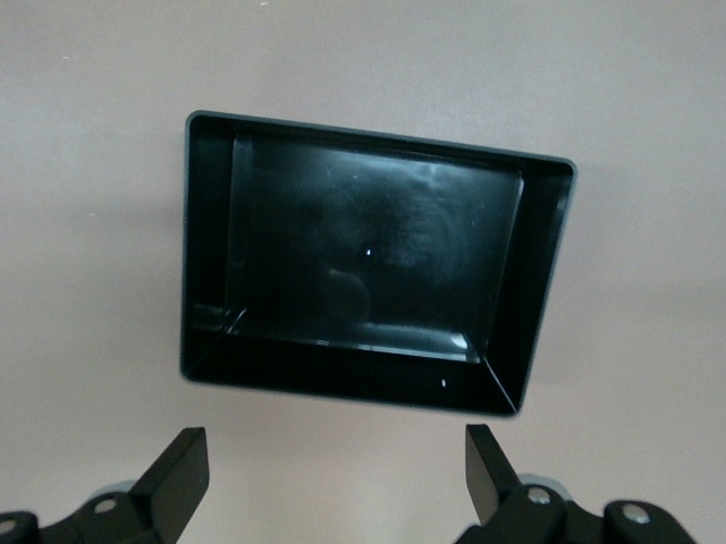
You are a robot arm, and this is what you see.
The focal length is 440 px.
From the fingertips, how would one move along the gripper's axes to arrive at the box at [374, 138]? 0.8 inches to the right, 5.8 inches up and 8.8 inches forward
